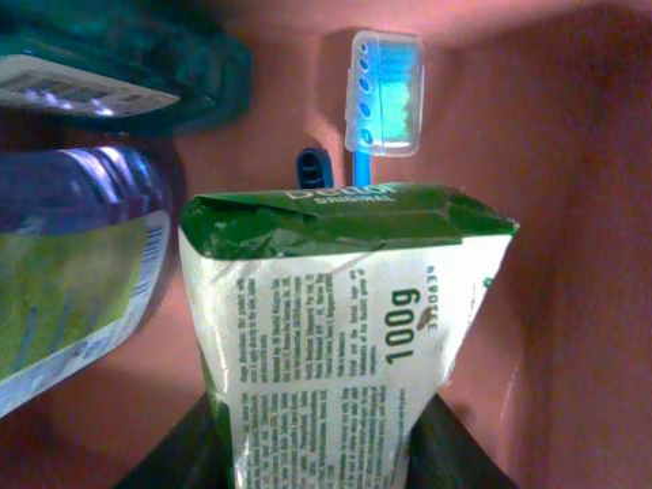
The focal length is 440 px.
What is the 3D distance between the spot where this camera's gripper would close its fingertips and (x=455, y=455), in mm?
39

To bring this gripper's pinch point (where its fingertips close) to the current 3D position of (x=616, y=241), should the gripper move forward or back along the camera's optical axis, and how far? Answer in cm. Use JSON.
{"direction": "forward", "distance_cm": 1.9}

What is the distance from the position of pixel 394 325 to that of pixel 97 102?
8.7 cm

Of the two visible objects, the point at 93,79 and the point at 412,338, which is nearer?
the point at 412,338

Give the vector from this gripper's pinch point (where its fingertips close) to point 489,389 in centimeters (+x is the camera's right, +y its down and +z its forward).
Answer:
(6.4, 1.7, 6.7)

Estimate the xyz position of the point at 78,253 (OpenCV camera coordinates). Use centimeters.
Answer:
(-6.4, 0.2, 10.9)

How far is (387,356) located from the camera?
0.065m

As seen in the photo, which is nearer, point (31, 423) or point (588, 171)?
point (588, 171)

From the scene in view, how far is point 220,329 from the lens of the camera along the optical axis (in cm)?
6.0

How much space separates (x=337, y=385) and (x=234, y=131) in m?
0.120

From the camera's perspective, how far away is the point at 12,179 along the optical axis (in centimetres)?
9.3

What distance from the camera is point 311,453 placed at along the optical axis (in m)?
0.067

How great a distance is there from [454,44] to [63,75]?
11.5 centimetres

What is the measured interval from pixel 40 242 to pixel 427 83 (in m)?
0.123

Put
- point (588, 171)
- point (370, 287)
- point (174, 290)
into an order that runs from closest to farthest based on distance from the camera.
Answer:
1. point (370, 287)
2. point (588, 171)
3. point (174, 290)

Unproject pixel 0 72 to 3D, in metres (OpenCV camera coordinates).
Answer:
(-0.054, -0.028, 0.069)

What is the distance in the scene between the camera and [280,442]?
0.215 ft

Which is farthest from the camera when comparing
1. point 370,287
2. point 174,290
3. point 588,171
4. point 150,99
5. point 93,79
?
point 174,290

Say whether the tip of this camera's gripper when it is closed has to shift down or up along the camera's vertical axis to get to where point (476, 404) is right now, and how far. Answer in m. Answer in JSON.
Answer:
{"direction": "down", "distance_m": 0.023}

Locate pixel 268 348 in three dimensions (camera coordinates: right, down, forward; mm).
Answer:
(-8, 14, 61)

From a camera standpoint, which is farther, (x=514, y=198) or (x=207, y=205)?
(x=514, y=198)

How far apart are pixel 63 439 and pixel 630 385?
0.220 m

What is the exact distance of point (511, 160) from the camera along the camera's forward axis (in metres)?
0.147

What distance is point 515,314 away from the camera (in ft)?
0.510

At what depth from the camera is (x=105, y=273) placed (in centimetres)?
12.2

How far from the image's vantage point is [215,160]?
0.164 m
